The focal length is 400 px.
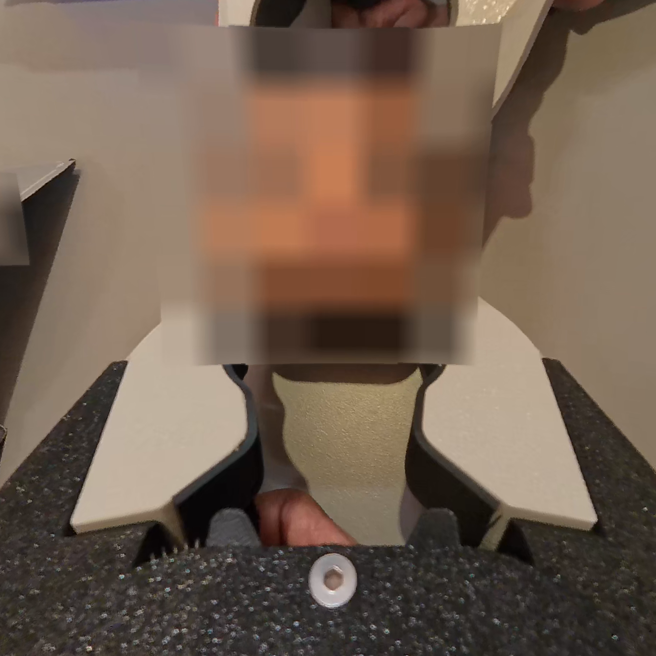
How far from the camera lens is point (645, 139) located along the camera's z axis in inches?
6.64

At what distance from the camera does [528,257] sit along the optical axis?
0.522ft

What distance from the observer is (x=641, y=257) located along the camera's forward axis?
0.502 feet

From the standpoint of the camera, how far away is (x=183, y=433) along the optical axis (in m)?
0.07

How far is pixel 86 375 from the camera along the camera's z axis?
6.61 inches

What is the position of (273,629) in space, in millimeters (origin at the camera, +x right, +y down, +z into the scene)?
(-6, 34, 48)

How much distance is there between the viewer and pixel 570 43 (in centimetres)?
19.0

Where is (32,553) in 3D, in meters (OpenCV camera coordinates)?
(-0.041, 0.031, 0.059)

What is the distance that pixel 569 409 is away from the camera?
78 millimetres

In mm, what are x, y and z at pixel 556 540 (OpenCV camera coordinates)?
(33, 30, 59)

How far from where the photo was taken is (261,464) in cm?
8.0

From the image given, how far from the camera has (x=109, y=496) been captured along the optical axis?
0.07 meters

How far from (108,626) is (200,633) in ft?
0.04
